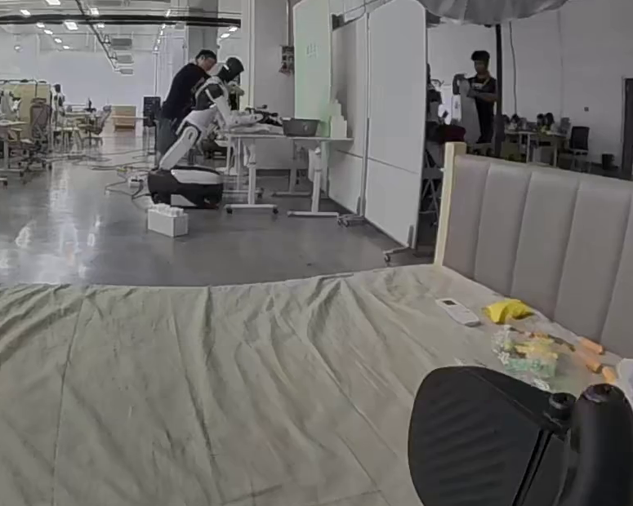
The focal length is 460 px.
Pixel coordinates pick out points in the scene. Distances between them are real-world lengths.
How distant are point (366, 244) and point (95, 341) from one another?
2742 mm

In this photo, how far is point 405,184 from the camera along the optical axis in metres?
3.246

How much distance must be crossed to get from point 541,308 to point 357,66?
322.7 cm

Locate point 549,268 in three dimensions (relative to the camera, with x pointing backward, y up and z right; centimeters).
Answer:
(-110.7, -6.6, 58.3)

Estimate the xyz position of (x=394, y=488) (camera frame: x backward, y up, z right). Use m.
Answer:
(-0.604, -0.320, 0.126)

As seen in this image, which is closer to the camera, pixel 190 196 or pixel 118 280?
pixel 118 280

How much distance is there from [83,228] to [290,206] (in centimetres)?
199.7

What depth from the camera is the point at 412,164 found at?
123.49 inches

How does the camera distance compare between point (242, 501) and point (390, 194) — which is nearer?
point (242, 501)

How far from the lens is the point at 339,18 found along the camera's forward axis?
4.257 metres

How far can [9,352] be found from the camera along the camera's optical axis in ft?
2.411

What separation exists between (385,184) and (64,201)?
2.941m

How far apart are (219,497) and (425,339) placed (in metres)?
0.602

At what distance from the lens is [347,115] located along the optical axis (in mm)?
4167

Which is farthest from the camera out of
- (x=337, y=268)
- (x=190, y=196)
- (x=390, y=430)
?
(x=190, y=196)

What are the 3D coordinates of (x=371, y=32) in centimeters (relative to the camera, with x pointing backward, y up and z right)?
(-354.8, 174.1, 53.2)

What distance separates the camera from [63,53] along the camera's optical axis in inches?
231.79

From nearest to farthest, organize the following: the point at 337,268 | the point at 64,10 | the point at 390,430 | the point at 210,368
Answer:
1. the point at 390,430
2. the point at 210,368
3. the point at 337,268
4. the point at 64,10

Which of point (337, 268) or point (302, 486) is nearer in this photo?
point (302, 486)

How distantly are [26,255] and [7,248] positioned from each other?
198 mm

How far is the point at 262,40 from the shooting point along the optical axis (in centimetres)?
557.9

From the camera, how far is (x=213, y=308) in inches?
43.41

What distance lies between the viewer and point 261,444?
66.4 centimetres
